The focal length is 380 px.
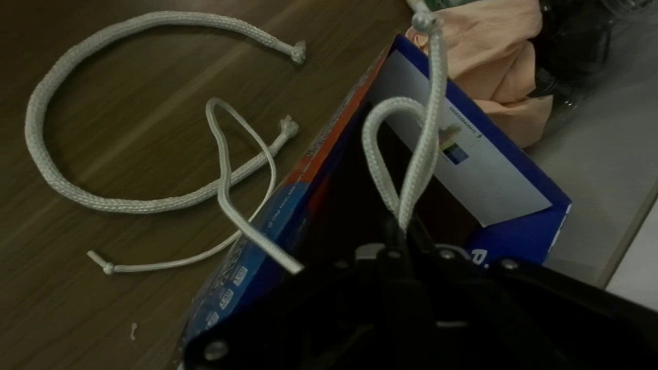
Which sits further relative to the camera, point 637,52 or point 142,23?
point 637,52

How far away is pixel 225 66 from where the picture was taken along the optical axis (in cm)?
43.7

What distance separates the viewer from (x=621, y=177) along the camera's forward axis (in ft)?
1.15

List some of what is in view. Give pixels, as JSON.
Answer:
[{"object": "gripped thin rope", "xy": [437, 67]}, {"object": "thick rope", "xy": [123, 206]}]

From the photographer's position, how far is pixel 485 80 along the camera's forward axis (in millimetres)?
432

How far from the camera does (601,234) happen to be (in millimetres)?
317

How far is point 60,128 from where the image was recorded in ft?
1.24

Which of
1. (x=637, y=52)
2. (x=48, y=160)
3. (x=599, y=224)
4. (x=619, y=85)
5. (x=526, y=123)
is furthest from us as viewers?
(x=637, y=52)

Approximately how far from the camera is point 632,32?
0.57m

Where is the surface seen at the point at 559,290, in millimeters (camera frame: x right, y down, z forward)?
(65, 29, 107)

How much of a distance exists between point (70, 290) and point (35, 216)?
3.09 inches

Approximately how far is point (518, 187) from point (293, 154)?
0.26 meters

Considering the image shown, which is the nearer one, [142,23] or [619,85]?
[142,23]

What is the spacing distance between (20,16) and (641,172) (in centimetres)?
61.2

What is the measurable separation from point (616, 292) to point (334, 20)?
416mm

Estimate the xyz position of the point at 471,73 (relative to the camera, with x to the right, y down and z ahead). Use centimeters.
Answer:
(15.9, -12.8, 42.6)

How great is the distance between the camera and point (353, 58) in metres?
0.49

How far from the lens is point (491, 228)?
31.4cm
